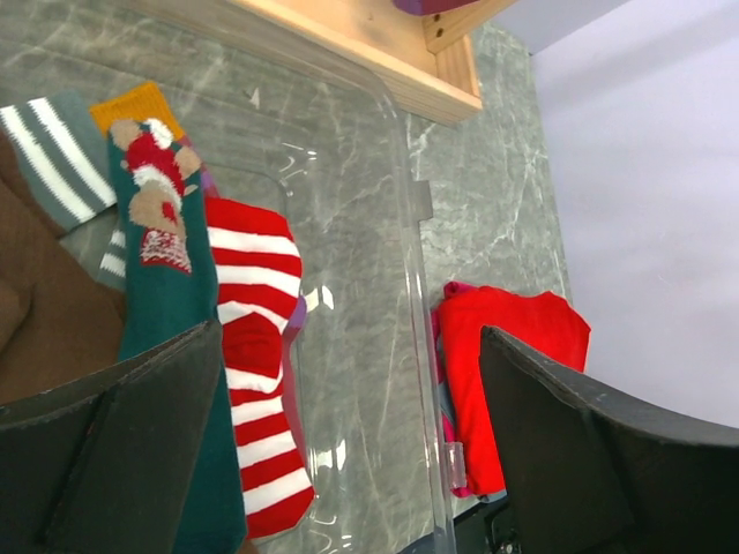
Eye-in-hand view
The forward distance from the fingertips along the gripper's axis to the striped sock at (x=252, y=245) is 14.5 cm.
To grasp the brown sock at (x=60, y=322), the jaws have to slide left.
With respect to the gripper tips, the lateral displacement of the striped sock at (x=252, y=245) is 8.0 cm to the left.
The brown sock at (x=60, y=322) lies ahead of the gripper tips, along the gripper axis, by 5.7 cm.
